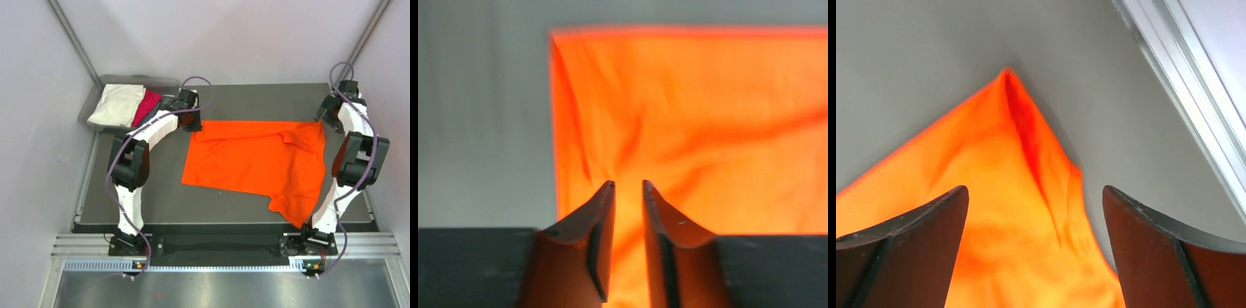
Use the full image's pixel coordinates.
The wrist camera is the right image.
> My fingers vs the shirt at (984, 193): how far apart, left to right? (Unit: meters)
0.050 meters to the left, more or less.
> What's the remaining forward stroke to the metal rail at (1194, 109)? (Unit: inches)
That'd be 3.4 inches.
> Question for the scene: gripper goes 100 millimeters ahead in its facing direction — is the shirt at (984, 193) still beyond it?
no
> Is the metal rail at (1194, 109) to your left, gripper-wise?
no
